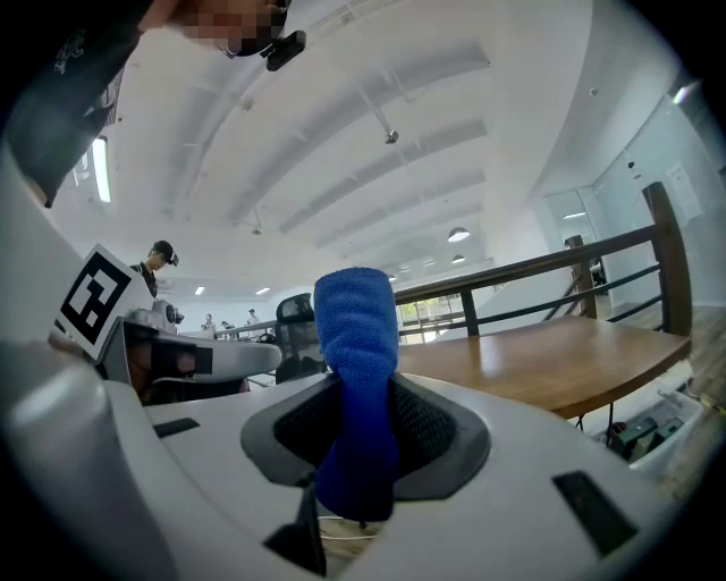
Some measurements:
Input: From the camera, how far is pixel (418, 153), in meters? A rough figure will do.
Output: roughly 2.7 m
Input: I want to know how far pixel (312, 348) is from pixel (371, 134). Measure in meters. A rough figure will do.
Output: roughly 3.2 m
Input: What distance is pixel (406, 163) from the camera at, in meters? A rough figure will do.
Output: roughly 2.8 m
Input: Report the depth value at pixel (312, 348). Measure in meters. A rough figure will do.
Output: roughly 1.0 m
